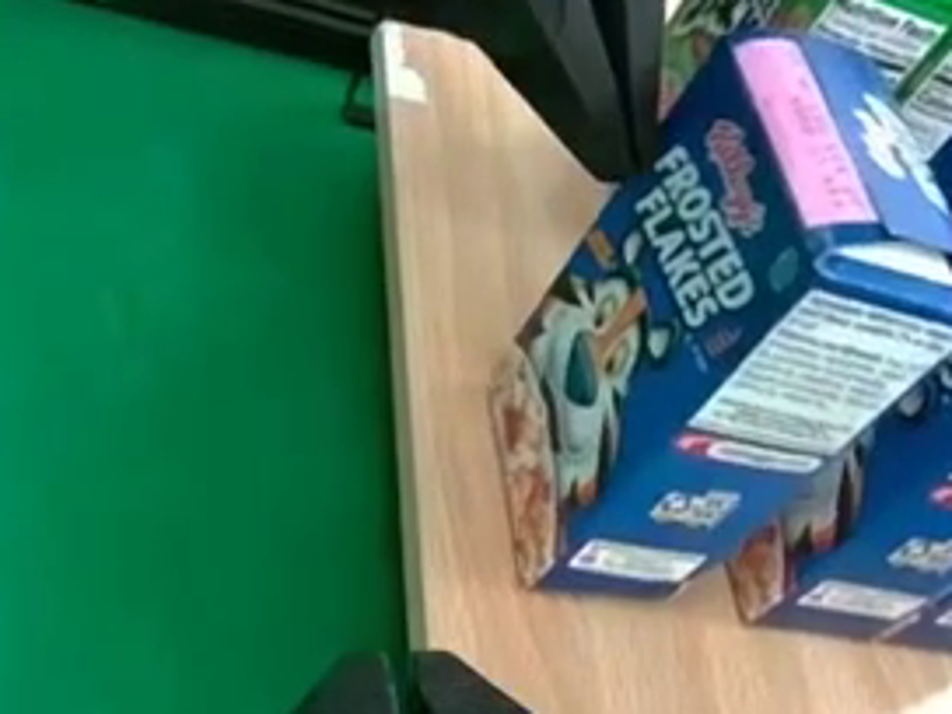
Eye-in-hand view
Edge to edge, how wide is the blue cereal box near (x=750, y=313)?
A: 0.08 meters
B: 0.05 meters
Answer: A: 0.08 meters
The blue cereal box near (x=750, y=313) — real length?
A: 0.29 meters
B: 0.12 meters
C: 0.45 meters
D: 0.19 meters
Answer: B: 0.12 meters
